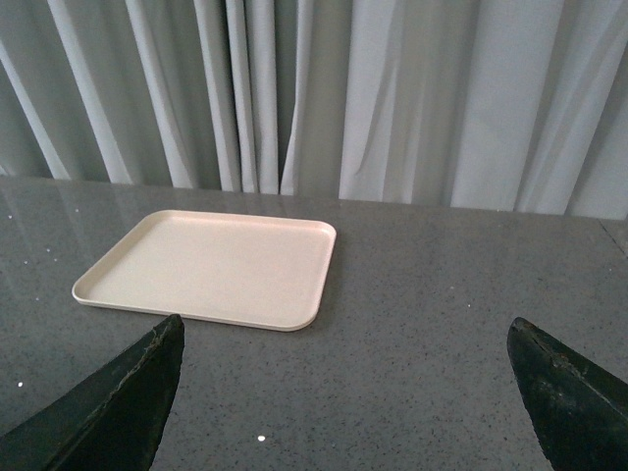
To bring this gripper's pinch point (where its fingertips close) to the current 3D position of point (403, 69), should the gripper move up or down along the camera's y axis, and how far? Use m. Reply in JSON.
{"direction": "up", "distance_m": 0.260}

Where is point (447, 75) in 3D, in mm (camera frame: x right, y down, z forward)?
(194, -239, 562)

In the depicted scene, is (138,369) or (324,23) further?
(324,23)

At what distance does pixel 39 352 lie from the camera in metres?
0.404

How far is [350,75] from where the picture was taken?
0.561 m

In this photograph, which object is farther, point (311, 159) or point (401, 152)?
point (311, 159)

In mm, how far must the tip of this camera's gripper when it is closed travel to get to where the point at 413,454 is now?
267

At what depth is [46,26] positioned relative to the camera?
644 mm

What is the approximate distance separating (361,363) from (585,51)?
18.46 inches

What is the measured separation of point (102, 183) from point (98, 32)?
10.77 inches

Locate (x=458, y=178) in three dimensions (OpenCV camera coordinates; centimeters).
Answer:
(23.3, -10.0, 62.9)

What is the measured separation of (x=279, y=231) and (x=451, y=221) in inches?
10.82

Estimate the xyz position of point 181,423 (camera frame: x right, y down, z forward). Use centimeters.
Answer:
(-11.5, 15.9, 33.5)

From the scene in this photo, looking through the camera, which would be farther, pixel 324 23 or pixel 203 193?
pixel 203 193

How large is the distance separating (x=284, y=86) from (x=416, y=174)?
0.834 ft

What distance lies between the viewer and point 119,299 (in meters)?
0.470

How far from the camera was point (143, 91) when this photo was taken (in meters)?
0.675

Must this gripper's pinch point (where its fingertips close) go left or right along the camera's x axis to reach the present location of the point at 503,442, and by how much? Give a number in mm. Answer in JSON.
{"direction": "right", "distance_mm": 148}

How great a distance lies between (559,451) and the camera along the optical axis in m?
0.081

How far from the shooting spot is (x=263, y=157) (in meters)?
0.672

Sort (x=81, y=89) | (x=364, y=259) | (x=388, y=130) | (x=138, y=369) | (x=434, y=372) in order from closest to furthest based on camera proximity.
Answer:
1. (x=138, y=369)
2. (x=434, y=372)
3. (x=364, y=259)
4. (x=388, y=130)
5. (x=81, y=89)

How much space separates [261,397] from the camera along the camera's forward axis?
355 mm

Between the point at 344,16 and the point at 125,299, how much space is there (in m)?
0.478

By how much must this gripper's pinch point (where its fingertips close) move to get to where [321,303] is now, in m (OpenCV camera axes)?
(0.001, 0.053, 0.361)

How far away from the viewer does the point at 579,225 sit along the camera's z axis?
60.7cm

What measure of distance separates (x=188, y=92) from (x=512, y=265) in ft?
1.895

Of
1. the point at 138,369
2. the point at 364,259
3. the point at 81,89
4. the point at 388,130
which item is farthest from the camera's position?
the point at 81,89
